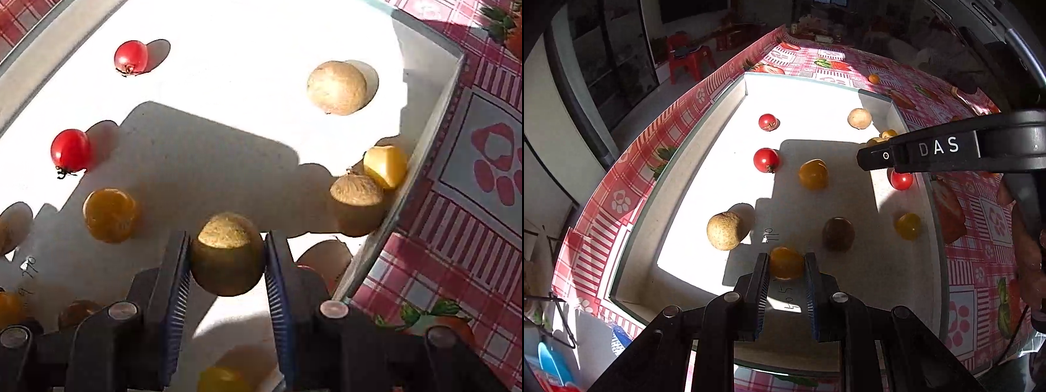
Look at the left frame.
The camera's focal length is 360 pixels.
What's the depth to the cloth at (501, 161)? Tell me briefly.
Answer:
Relative to the camera, the cloth at (501, 161) sits at a depth of 14.9 centimeters.
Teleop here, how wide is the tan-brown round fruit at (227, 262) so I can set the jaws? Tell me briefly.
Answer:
To grasp the tan-brown round fruit at (227, 262), the gripper must open about 2.3 centimeters.
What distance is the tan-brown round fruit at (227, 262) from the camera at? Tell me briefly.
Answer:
The tan-brown round fruit at (227, 262) has a depth from the camera of 10.5 centimeters.
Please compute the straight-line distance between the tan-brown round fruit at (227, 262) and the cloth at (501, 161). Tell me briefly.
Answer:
Straight-line distance, the tan-brown round fruit at (227, 262) to the cloth at (501, 161): 15.2 centimeters.
